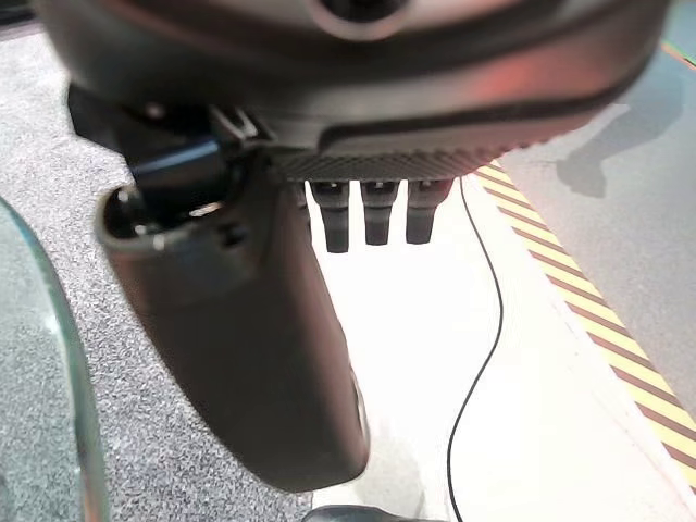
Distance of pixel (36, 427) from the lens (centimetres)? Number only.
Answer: 40.2
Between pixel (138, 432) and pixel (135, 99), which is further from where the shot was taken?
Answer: pixel (138, 432)
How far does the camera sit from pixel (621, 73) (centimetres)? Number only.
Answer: 4.5
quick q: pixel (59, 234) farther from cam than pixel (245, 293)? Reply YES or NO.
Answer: YES
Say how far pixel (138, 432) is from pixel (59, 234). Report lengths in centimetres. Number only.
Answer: 31.9
